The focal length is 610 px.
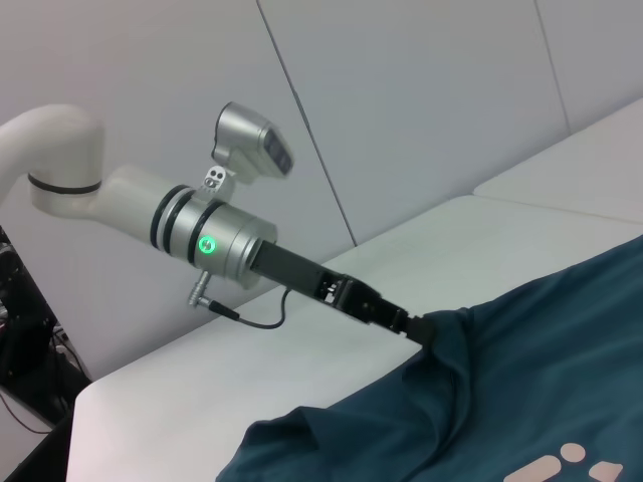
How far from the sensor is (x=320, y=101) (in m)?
0.811

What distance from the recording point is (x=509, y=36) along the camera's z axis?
34.30 inches

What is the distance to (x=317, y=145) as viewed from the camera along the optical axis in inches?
32.46

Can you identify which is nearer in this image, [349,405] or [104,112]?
[349,405]

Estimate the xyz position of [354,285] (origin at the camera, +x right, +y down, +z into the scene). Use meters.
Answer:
(0.020, 0.032, 0.457)

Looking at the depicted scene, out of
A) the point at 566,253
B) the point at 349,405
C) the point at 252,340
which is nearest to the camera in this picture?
the point at 349,405

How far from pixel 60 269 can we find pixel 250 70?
343 mm

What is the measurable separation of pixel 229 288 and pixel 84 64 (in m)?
0.329

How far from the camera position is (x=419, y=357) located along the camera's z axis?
0.483 metres

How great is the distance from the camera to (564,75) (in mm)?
914

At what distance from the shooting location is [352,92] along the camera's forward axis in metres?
0.822

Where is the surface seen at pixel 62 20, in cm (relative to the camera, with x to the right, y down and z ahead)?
(-29.8, -25.1, 69.2)

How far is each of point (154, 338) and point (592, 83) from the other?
2.434 feet

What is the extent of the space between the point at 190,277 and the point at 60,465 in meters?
0.275

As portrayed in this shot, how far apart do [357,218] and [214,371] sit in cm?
31.1

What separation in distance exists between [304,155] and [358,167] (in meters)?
0.080

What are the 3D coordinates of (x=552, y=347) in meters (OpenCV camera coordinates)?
(0.165, 0.077, 0.450)

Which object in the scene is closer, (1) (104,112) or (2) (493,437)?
(2) (493,437)

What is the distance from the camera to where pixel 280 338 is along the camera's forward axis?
0.681 metres

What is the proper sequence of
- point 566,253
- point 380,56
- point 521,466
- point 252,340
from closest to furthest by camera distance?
point 521,466 < point 566,253 < point 252,340 < point 380,56

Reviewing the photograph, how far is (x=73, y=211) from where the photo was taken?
19.80 inches

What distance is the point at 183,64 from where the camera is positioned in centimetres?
74.5

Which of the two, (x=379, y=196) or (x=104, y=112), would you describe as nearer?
(x=104, y=112)
